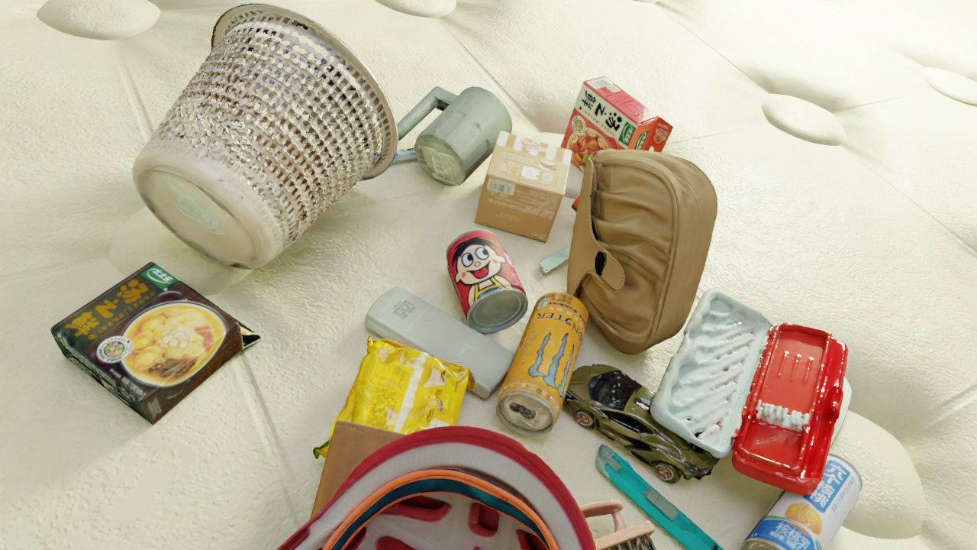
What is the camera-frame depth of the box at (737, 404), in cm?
67.4
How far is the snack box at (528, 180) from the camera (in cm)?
84.7
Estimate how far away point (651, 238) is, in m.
0.66
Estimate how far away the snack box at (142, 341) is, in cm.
62.1
